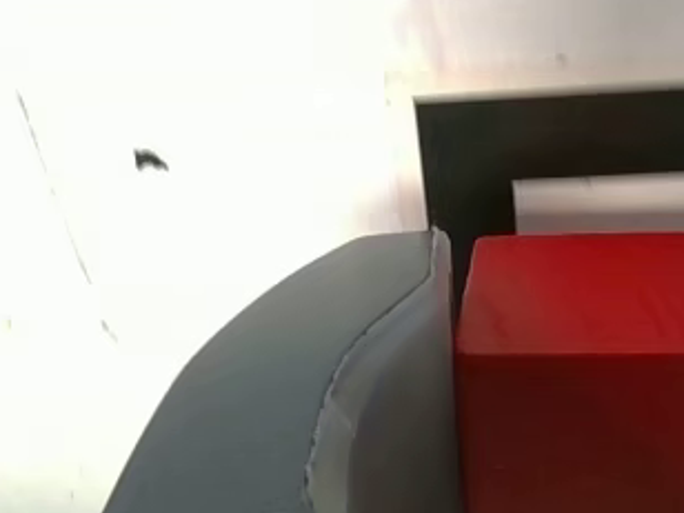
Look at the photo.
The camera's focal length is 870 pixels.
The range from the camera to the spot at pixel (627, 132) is 16.2 cm.
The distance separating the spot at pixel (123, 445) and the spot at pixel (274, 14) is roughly 11.8 cm.
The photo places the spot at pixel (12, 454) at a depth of 23.3 cm.
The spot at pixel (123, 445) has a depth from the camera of 22.5 cm.
